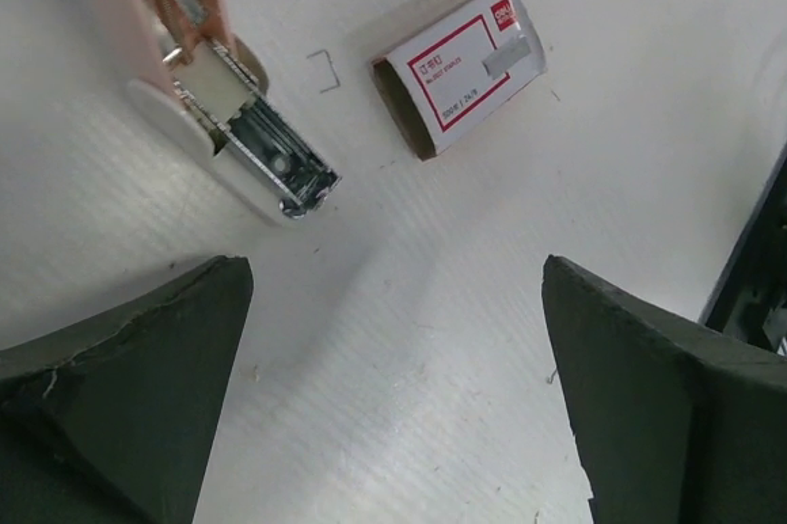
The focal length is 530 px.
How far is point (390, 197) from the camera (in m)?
0.188
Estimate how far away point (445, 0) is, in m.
0.202
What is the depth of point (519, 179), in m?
0.223
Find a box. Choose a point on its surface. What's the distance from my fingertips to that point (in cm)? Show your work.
Where the fingertips would meet: at (391, 268), depth ≈ 14.9 cm
Box: at (440, 82), depth ≈ 18.2 cm
Ahead = object depth - fingertip depth = 18.2 - 14.9 = 3.3 cm
Right of the fingertips ≈ 1.7 cm
Down from the fingertips ≈ -6.0 cm
Total distance = √(ahead² + right² + down²) = √(3.3² + 1.7² + (-6.0)²) = 7.1 cm
